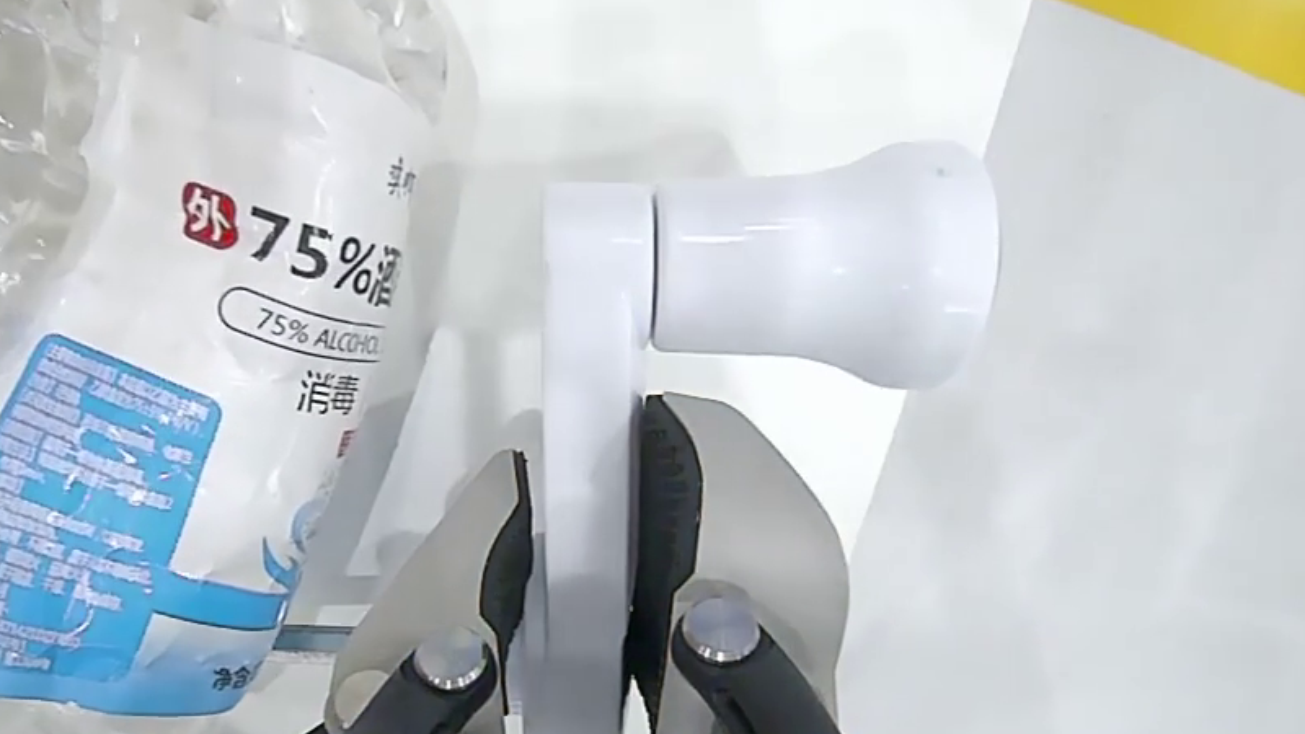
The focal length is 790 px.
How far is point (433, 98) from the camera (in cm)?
13.4
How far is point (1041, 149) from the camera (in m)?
0.755
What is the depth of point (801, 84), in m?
0.140
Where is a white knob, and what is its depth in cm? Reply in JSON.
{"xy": [860, 268], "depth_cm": 10.1}
